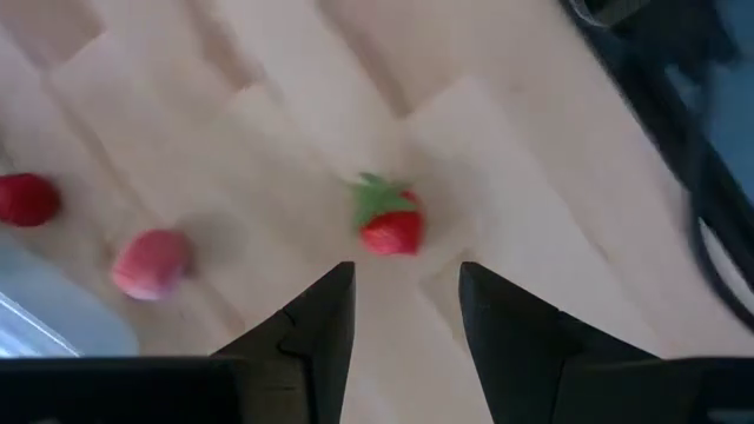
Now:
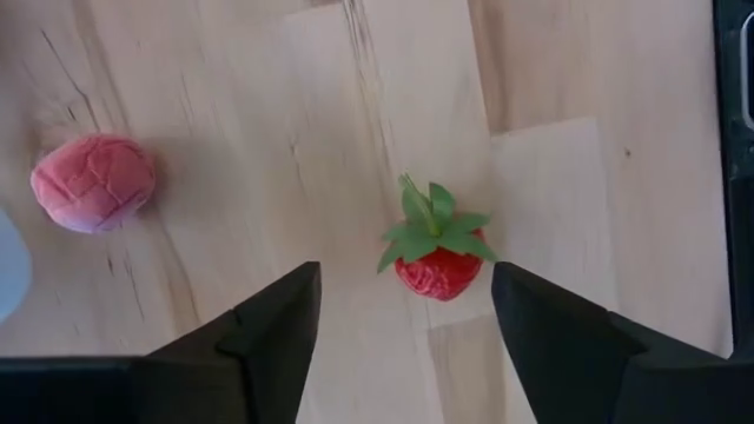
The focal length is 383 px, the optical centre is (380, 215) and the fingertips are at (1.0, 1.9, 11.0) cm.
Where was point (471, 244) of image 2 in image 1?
[404, 204]
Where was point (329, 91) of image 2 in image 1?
[274, 144]
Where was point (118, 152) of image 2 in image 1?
[155, 240]
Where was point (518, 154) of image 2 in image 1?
[427, 124]
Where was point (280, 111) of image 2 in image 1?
[249, 172]
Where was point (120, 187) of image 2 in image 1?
[163, 262]
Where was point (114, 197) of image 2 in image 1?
[160, 269]
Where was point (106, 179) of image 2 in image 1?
[153, 259]
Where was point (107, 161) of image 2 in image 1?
[150, 248]
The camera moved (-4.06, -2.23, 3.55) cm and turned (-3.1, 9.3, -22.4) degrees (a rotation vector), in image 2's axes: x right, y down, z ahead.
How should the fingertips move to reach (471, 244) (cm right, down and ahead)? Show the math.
In image 1: (404, 204)
Lens distortion: small
Without the rotation = (404, 204) rotated by (3.1, -9.3, 22.4) degrees = (350, 182)
Disparity in x = 350 - 471 = -121 px
Pixels from centre = 350 - 380 = -30 px
Depth = (focal length × move right - pixels from centre × move ahead) / disparity = (383 × (-4.06) - (-30) × 3.55) / (-121) = (-1554.98 - (-106.5)) / (-121) = -1448.48 / (-121) = 12.0 cm
Right of the camera = (x - centre x) × depth / focal length = (471 - 380) × 12.0 / 383 = 2.9 cm
Down from the camera = (y - centre y) × depth / focal length = (244 - 215) × 12.0 / 383 = 0.9 cm
Offset = (right, down, depth) - fingertips = (2.9, 0.9, 12.0) - (1.0, 1.9, 11.0) = (1.9, -1.0, 1.0) cm
Would closing now pinch that exact spot? maybe
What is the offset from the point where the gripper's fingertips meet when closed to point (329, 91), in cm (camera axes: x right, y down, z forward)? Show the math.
In image 1: (274, 144)
Lens distortion: small
Without the rotation = (274, 144) rotated by (3.1, -9.3, 22.4) degrees = (246, 68)
Disparity in x = 246 - 329 = -83 px
Pixels from centre = 246 - 380 = -134 px
Depth = (focal length × move right - pixels from centre × move ahead) / disparity = (383 × (-4.06) - (-134) × 3.55) / (-83) = (-1554.98 - (-475.7)) / (-83) = -1079.28 / (-83) = 13.0 cm
Right of the camera = (x - centre x) × depth / focal length = (329 - 380) × 13.0 / 383 = -1.7 cm
Down from the camera = (y - centre y) × depth / focal length = (91 - 215) × 13.0 / 383 = -4.2 cm
Offset = (right, down, depth) - fingertips = (-1.7, -4.2, 13.0) - (1.0, 1.9, 11.0) = (-2.7, -6.1, 2.0) cm
Would closing now pinch that exact spot? no
